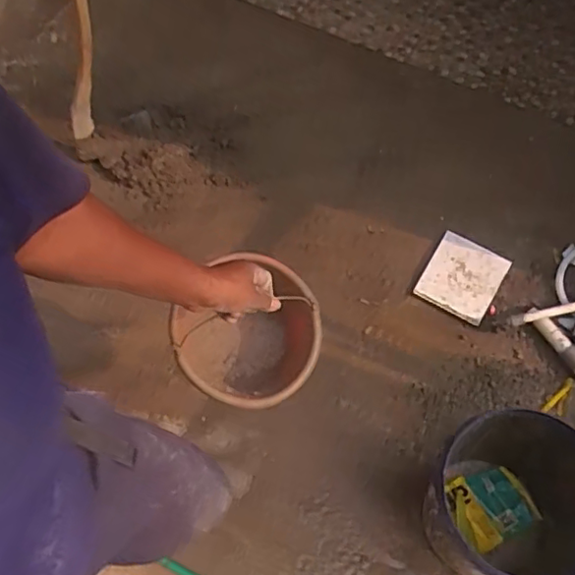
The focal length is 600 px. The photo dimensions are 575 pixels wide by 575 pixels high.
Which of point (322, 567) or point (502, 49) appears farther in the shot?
point (502, 49)

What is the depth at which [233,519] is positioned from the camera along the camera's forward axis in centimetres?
142.1

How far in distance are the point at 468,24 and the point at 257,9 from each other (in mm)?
720

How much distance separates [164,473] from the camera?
745mm

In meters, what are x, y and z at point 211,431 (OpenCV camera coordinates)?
(-0.191, 0.365, 1.523)

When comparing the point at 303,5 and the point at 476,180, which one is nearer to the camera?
the point at 476,180

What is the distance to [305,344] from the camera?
1.00 metres

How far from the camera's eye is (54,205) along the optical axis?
0.37 m

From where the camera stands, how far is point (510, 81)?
1.88 metres

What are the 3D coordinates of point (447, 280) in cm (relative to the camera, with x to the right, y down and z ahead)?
(45.6, -1.9, 171.6)

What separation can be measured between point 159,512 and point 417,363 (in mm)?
1003

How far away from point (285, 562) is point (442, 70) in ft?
5.08

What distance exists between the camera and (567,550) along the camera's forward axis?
1334 mm

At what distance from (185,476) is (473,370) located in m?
1.06

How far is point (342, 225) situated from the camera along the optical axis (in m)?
1.78

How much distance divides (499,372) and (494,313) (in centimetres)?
17.2

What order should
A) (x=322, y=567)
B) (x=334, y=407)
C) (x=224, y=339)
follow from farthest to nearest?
(x=334, y=407)
(x=322, y=567)
(x=224, y=339)

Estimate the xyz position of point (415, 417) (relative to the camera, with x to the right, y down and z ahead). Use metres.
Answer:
(0.326, 0.332, 1.533)

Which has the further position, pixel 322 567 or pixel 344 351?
pixel 344 351

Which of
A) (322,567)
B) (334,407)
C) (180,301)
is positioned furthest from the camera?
(334,407)

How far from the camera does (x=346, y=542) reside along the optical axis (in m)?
1.40

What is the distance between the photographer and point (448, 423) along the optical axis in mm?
1528

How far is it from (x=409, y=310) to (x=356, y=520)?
58.8 centimetres
